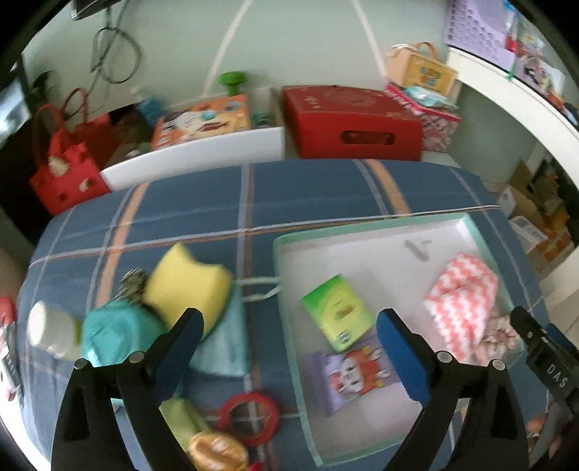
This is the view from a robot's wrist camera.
Which is closest to the camera between the spot at (x=234, y=300) and the spot at (x=409, y=113)? -> the spot at (x=234, y=300)
Locate a white tray with one point. Answer "NOT_FOUND" if you can't see it. -> (x=361, y=239)
